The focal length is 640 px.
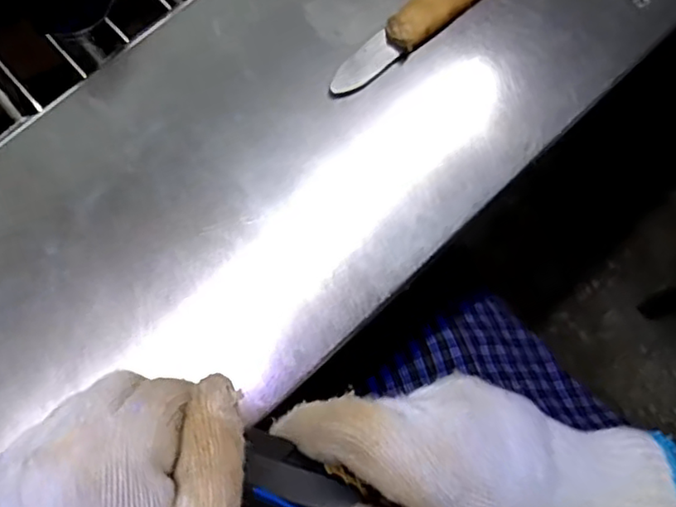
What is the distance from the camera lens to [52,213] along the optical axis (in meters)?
0.379

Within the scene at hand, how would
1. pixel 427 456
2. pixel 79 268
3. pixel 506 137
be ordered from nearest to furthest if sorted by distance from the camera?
pixel 427 456 < pixel 79 268 < pixel 506 137

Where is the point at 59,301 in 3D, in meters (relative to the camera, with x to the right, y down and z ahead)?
(-0.165, 0.028, 0.366)

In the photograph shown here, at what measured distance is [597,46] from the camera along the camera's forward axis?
430mm

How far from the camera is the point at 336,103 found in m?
0.401

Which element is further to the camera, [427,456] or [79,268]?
[79,268]

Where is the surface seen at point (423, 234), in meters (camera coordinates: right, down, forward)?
(0.050, -0.012, 0.389)

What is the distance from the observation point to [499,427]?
26.8 cm

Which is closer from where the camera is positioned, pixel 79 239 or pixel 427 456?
pixel 427 456

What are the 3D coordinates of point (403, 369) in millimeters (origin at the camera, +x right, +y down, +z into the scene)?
(51, 93, 527)

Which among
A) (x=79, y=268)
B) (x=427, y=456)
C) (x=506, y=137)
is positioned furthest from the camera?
(x=506, y=137)

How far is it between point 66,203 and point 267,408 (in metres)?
0.175

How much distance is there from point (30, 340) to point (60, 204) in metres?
0.084

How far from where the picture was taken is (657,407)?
1.127m

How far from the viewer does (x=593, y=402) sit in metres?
0.543

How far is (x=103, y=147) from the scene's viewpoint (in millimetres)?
390

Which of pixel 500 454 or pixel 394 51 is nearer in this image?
pixel 500 454

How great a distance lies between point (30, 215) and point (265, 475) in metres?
0.222

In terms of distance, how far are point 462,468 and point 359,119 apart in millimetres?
227

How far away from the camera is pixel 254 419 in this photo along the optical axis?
356 millimetres

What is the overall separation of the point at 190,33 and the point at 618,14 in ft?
0.938

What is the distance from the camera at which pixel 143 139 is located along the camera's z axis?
0.391 m

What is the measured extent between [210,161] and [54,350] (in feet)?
0.473
